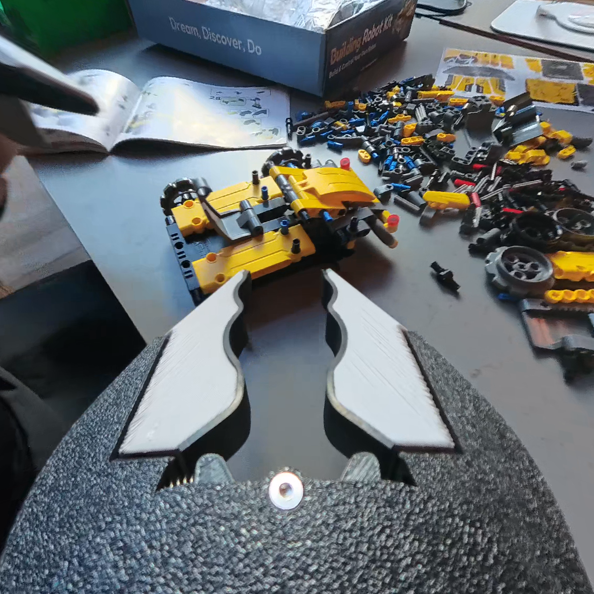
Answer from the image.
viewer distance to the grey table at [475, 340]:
182 mm
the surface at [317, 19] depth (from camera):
361 mm
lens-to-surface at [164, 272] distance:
213 mm
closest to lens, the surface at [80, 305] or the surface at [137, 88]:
the surface at [80, 305]
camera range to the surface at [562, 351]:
174 mm
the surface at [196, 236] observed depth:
192 mm
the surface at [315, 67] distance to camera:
313 mm
